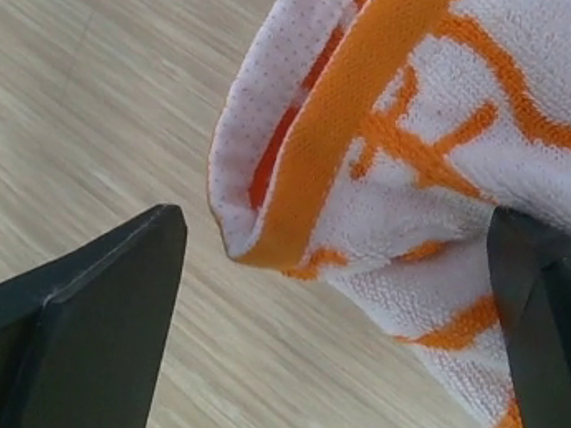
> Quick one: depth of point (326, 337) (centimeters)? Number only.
20.4
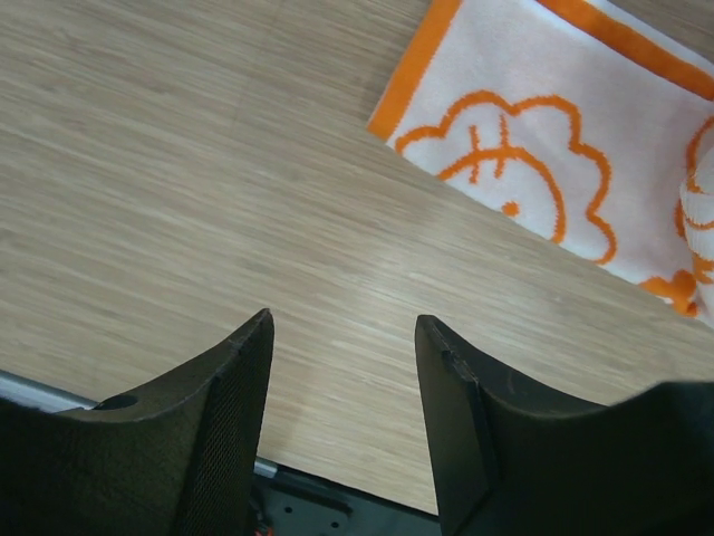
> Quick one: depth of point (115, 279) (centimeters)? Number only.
31.3
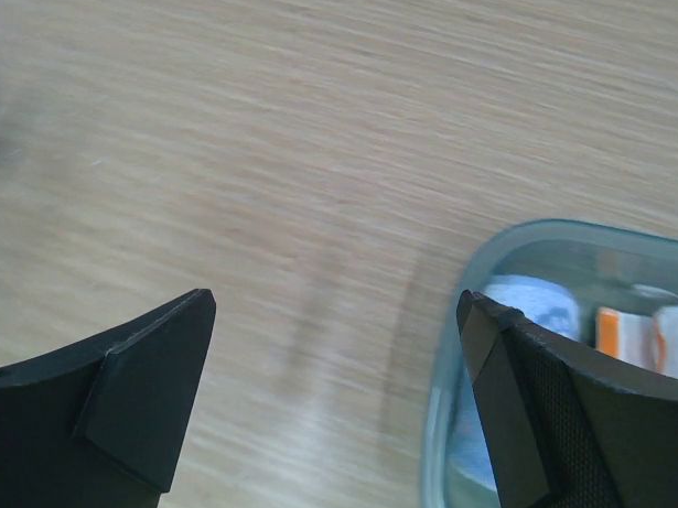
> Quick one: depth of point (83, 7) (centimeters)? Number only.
45.6
